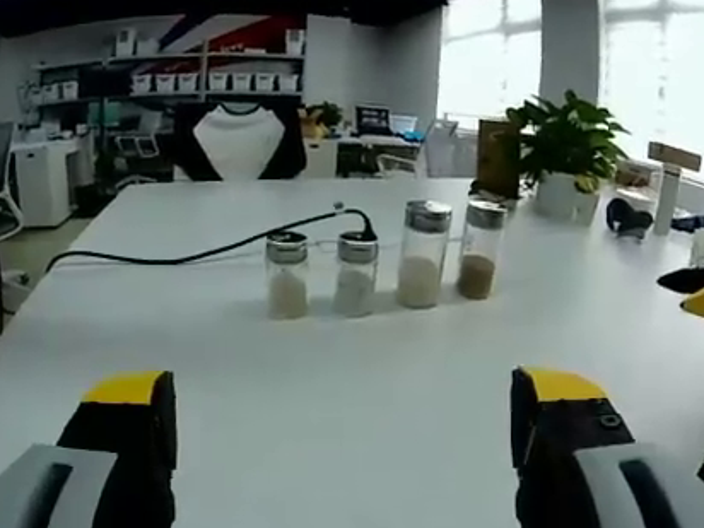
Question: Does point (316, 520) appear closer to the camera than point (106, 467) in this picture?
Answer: no

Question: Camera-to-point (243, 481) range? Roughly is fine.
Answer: approx. 20 centimetres

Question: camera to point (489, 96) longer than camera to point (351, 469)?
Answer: yes

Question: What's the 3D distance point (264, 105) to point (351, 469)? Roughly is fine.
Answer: approx. 122 centimetres

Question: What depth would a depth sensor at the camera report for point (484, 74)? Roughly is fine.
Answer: approx. 318 centimetres

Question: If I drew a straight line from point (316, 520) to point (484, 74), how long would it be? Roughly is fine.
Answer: approx. 393 centimetres

